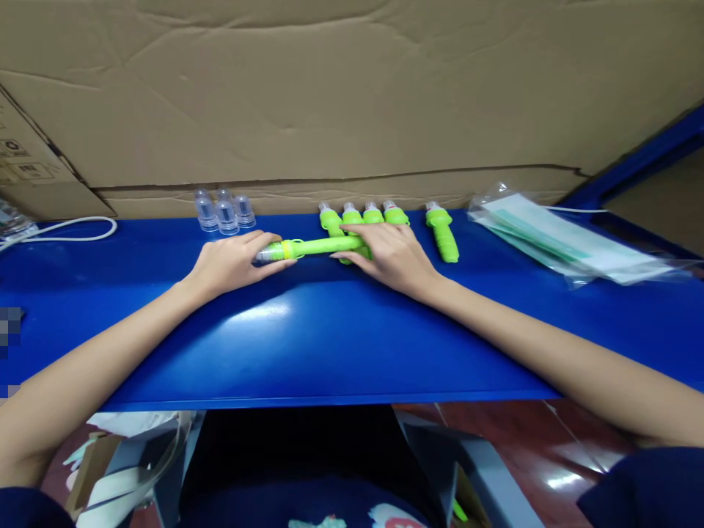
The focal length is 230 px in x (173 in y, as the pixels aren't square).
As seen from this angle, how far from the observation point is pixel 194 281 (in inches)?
8.66

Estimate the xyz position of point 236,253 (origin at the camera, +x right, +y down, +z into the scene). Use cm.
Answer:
(-12.3, -1.6, 23.0)

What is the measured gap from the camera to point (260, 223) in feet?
1.48

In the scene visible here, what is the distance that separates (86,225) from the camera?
29.6 centimetres

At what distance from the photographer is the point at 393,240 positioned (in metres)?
0.29

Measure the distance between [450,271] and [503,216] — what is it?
0.17m

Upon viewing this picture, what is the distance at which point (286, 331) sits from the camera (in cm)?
26.6

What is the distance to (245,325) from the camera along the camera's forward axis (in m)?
0.26

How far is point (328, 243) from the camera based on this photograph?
0.30 m

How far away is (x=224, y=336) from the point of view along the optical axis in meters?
0.24

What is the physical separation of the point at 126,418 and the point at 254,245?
0.94 meters

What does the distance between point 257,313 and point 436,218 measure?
366 millimetres

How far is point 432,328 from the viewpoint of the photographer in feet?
1.00

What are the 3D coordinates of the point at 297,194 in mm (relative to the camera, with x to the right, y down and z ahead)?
(-98, -170, 423)

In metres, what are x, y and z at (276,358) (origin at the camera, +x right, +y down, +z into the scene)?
(-0.079, 0.137, 0.242)

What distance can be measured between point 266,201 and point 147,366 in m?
0.38
